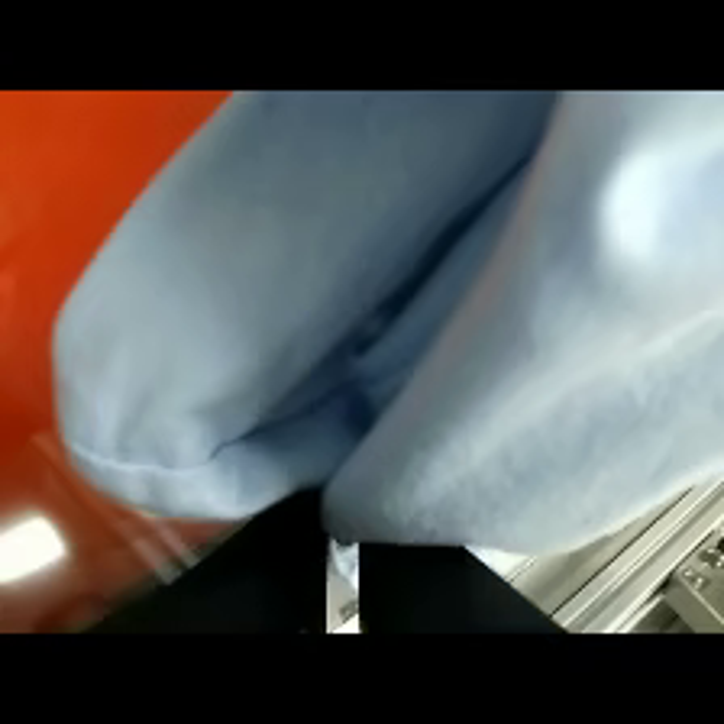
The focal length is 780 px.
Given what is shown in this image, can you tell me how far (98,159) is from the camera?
11.2 cm

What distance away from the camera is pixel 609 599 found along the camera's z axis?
0.324 m

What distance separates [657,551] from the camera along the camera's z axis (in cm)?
33.4

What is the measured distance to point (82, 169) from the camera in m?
0.111

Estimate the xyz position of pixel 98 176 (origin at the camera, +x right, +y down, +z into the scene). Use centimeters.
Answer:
(-3.5, -2.9, 11.3)

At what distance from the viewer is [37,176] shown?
10.9 cm

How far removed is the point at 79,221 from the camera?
0.115 metres

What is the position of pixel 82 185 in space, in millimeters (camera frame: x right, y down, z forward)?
(-37, -27, 112)

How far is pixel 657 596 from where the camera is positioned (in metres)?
0.353

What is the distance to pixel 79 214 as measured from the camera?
11.4 centimetres

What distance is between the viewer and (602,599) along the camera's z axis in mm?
321

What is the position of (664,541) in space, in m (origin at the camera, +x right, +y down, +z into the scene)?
(0.141, 0.072, 0.334)

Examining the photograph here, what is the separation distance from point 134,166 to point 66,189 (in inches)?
0.41
